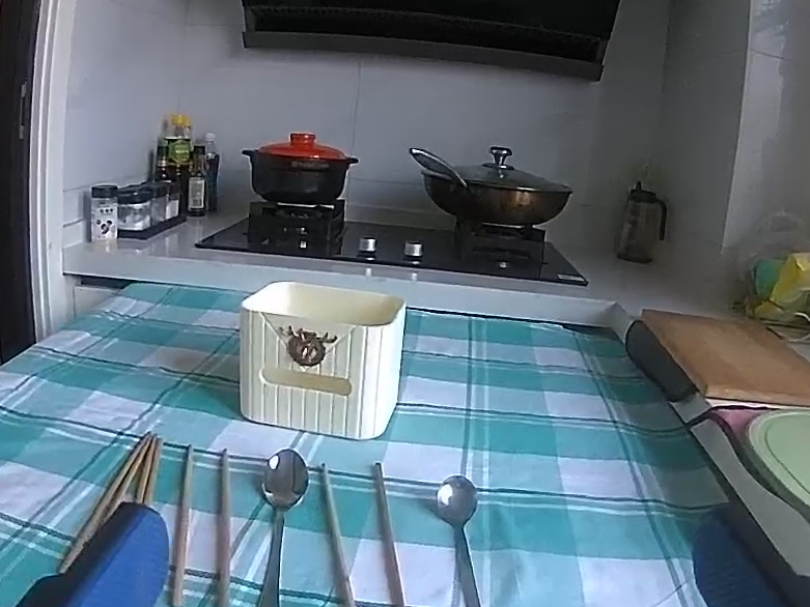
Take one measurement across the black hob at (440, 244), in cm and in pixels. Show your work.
Actual size: about 70.5 cm
Endpoints: (238, 222), (566, 259)
Size in pixels = sqrt((566 - 238)^2 + (259 - 222)^2) = 330 px
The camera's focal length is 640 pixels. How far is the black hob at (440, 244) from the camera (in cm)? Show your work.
Depth = focal length * actual size / size in pixels = 640 * 70.5 / 330 = 136.7 cm
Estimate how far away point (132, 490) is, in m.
0.50
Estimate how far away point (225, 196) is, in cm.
159.9
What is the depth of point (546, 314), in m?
1.07
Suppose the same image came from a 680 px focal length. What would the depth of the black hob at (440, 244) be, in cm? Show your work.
Depth = focal length * actual size / size in pixels = 680 * 70.5 / 330 = 145.3 cm
